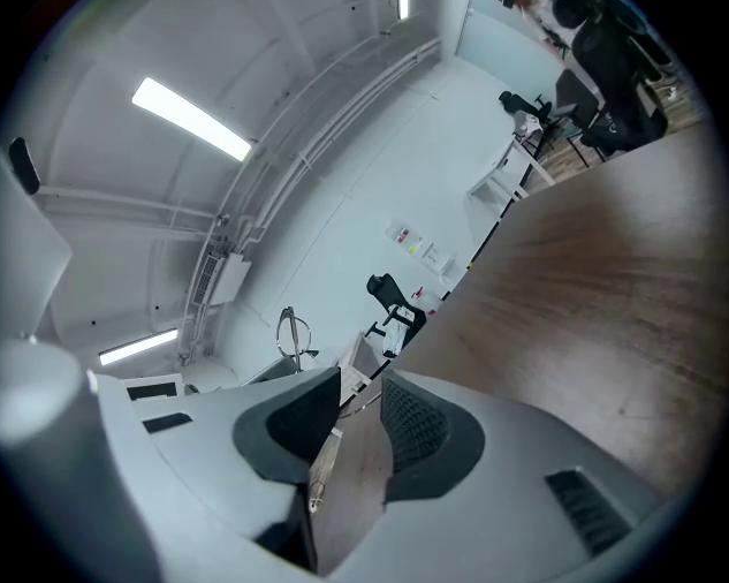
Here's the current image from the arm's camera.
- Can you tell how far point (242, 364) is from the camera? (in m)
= 3.1
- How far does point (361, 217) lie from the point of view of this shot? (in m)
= 2.4
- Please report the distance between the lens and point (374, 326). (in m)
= 2.1
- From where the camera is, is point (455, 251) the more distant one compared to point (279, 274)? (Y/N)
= N.
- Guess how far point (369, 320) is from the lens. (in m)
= 2.6
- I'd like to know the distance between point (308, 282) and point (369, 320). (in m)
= 1.1
